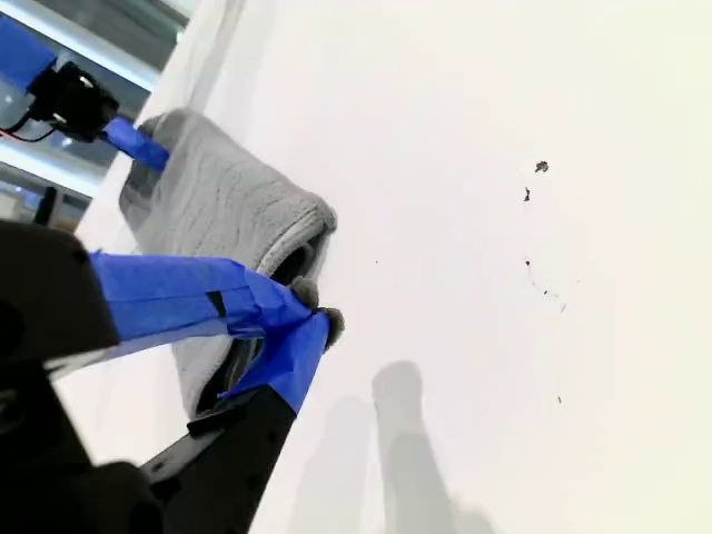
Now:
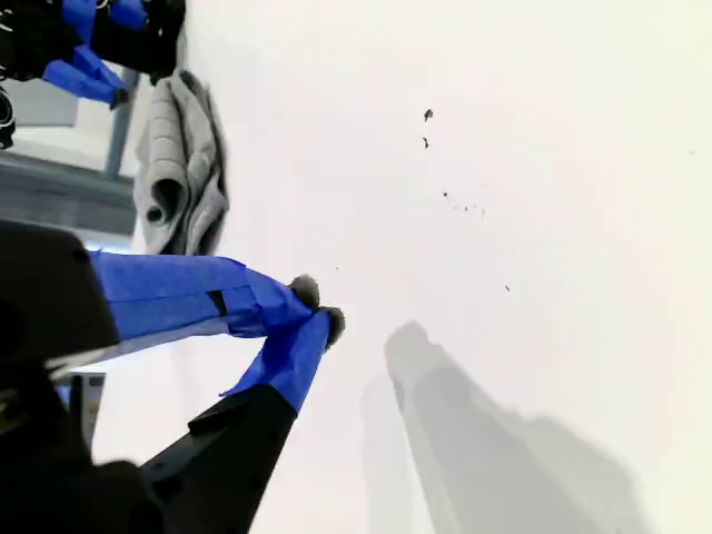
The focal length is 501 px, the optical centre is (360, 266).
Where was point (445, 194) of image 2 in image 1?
[528, 262]
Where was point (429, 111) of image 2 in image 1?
[544, 164]
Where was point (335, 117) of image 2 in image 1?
[433, 104]
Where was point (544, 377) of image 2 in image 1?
[562, 503]
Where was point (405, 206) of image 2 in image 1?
[478, 248]
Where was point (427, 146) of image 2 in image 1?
[528, 200]
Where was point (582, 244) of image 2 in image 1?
[658, 404]
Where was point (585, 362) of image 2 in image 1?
[611, 514]
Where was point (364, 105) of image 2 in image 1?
[471, 111]
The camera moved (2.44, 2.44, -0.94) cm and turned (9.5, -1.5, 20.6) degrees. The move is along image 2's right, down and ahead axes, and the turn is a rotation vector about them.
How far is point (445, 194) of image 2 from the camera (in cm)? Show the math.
In image 1: (528, 262)
Lens distortion: small
Corrected for the turn = (528, 262) rotated by (-9.5, 1.5, -20.6) degrees = (545, 282)
Disparity in x = 545 - 445 = 100 px
Pixels from centre = 545 - 360 = 185 px
Depth = (focal length * move right - pixels from centre * move ahead) / disparity = (501 * 2.44 - 185 * (-0.94)) / 100 = (1222.44 - (-173.9)) / 100 = 1396.34 / 100 = 14.0 cm
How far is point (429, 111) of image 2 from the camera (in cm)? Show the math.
In image 1: (544, 164)
Lens distortion: small
Corrected for the turn = (544, 164) rotated by (-9.5, 1.5, -20.6) degrees = (521, 187)
Disparity in x = 521 - 429 = 92 px
Pixels from centre = 521 - 360 = 161 px
Depth = (focal length * move right - pixels from centre * move ahead) / disparity = (501 * 2.44 - 161 * (-0.94)) / 92 = (1222.44 - (-151.34)) / 92 = 1373.78 / 92 = 14.9 cm
